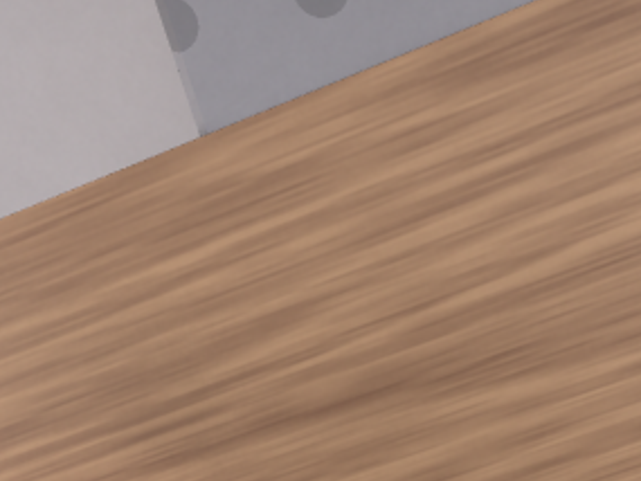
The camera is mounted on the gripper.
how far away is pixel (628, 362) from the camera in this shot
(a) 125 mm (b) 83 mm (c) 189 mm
c
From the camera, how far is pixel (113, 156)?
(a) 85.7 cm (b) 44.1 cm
a
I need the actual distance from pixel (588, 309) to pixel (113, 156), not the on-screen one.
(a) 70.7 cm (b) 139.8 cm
a
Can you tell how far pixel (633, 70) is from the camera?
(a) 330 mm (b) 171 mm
b
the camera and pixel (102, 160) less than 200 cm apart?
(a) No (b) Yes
b
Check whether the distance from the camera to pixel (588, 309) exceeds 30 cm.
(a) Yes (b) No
b
